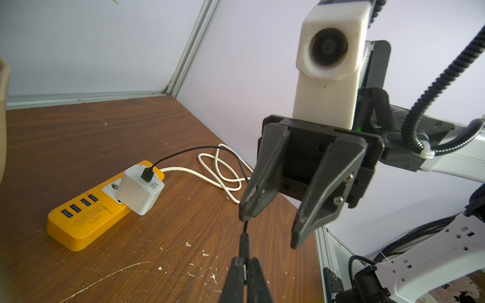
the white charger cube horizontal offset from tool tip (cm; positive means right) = -14.7
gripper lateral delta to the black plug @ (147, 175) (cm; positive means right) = -13.3
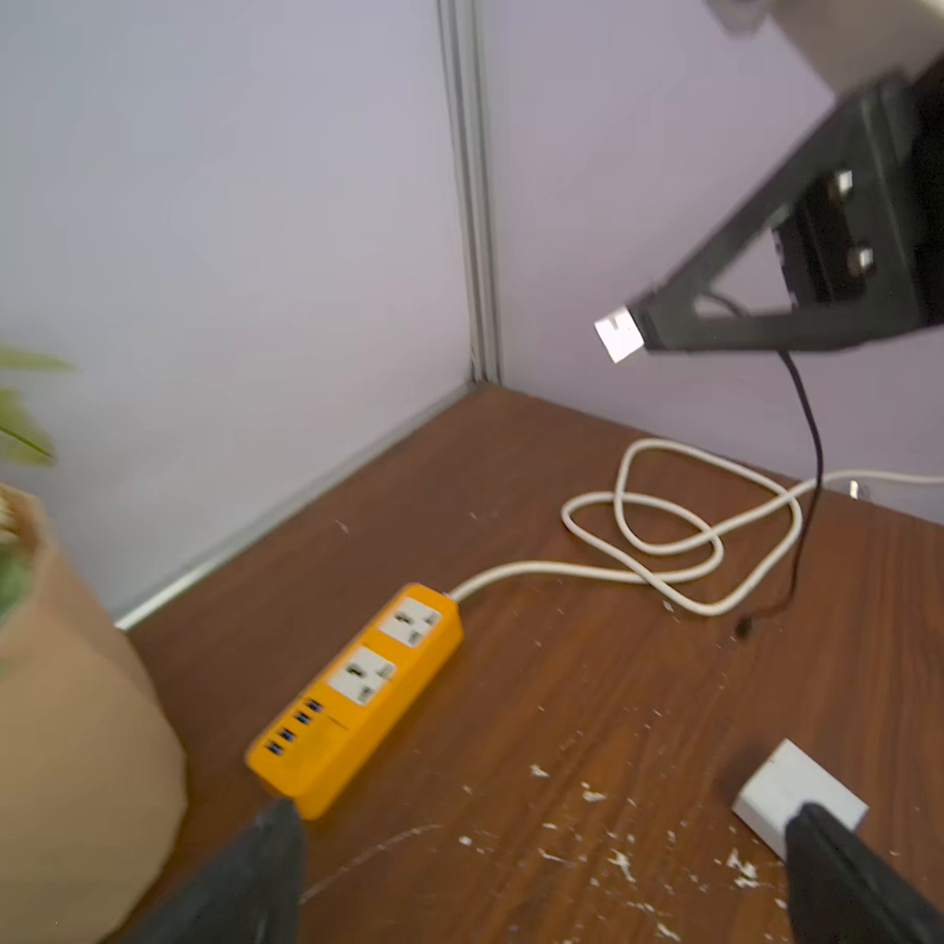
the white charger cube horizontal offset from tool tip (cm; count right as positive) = 14.6
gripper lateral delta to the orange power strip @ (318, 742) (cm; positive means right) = -13.4
